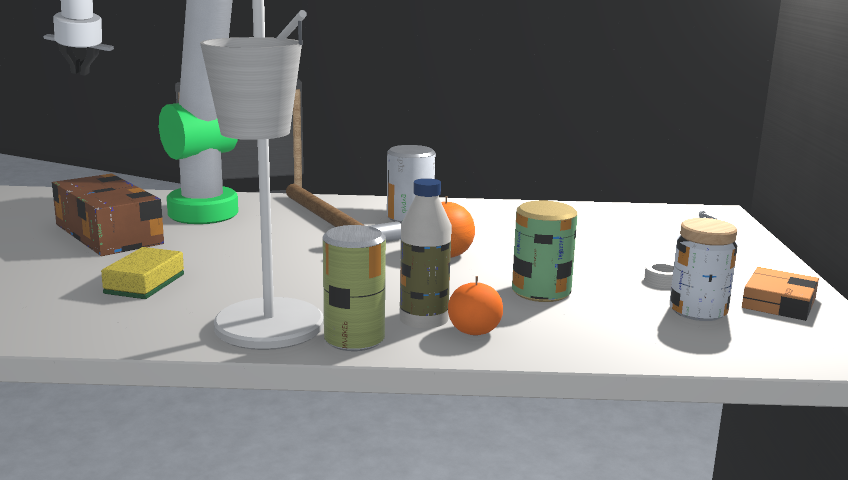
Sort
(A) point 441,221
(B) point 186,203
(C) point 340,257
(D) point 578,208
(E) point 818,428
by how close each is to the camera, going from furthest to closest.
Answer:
(D) point 578,208 > (B) point 186,203 > (E) point 818,428 > (A) point 441,221 > (C) point 340,257

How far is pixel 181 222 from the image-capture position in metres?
1.356

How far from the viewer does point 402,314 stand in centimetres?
101.6

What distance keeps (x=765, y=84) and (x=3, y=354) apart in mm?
3238

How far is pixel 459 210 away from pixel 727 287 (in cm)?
36.2

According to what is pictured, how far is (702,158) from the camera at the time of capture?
3708 millimetres

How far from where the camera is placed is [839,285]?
1.194 meters

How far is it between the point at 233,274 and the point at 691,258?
56.9 centimetres

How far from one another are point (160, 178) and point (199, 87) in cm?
394.4

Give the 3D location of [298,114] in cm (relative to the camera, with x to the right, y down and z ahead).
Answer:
(-43.5, -43.5, 309.3)

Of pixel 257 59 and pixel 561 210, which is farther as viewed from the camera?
pixel 561 210

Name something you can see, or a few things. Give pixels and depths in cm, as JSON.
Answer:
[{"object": "box", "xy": [780, 293], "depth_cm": 105.7}]

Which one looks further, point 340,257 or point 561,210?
point 561,210

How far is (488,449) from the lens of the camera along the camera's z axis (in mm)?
2435

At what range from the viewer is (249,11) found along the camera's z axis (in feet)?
14.722

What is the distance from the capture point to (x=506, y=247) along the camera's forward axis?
50.49 inches

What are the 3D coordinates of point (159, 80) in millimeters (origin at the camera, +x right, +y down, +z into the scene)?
(-1441, -869, 4864)

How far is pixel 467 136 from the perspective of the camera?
163.36 inches
